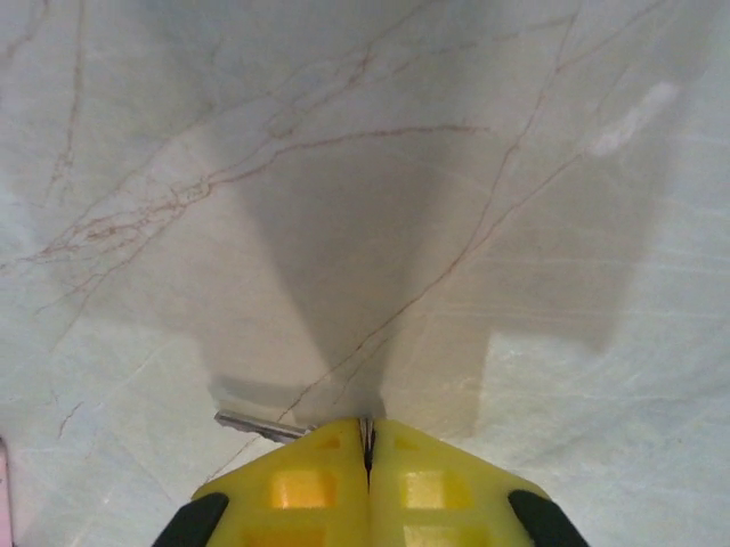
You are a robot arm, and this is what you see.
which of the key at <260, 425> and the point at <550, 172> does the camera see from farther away key at <260, 425>
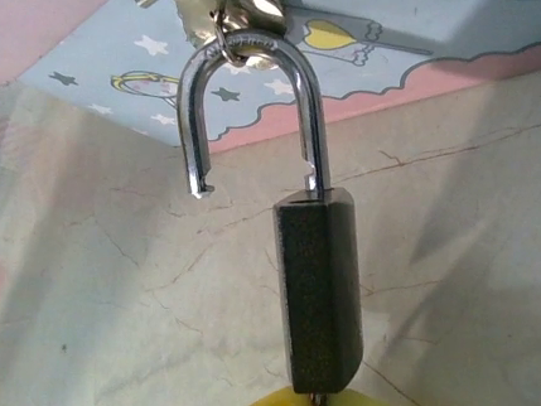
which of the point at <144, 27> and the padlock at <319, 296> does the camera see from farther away point at <144, 27>
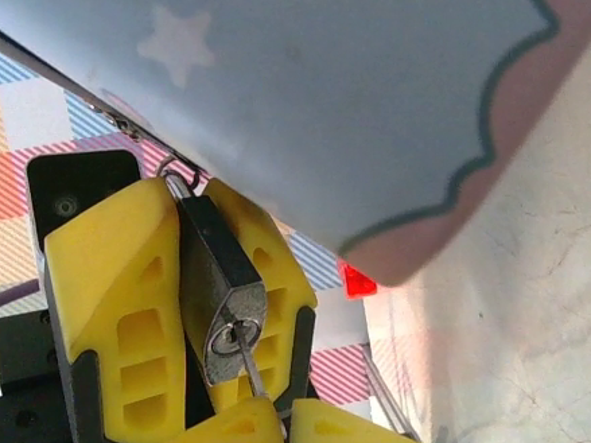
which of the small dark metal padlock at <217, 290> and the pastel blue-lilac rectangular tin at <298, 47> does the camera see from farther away small dark metal padlock
